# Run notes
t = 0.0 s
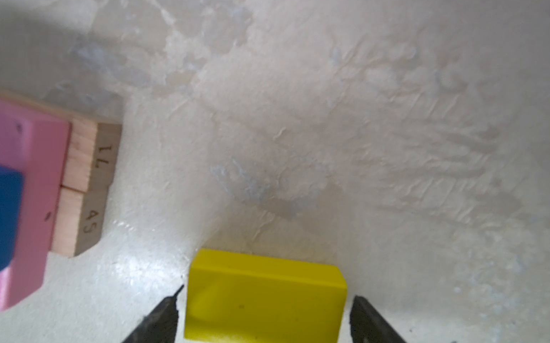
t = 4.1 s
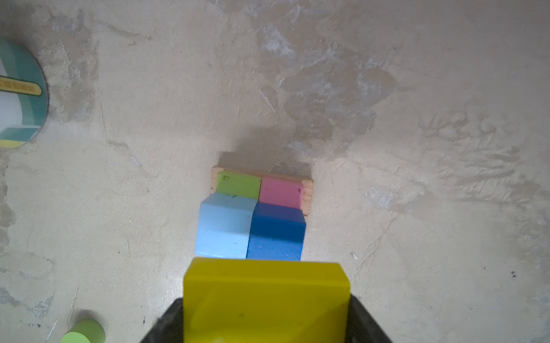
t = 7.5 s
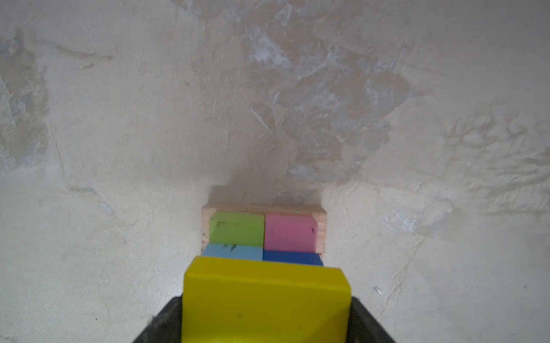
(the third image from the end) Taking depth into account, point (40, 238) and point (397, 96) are 0.139 m apart.
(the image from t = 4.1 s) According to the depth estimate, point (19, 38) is 0.183 m from the camera.
